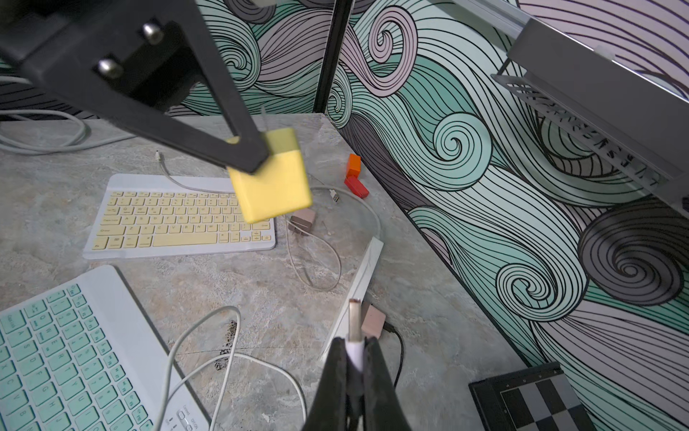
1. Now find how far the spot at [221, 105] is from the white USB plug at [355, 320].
About 0.112 m.
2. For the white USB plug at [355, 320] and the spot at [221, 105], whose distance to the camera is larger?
The spot at [221, 105].
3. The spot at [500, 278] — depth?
About 0.496 m.
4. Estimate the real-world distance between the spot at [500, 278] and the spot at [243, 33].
About 0.758 m.
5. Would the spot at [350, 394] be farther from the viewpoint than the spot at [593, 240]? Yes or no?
No.
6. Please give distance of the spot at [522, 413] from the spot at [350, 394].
About 0.440 m.
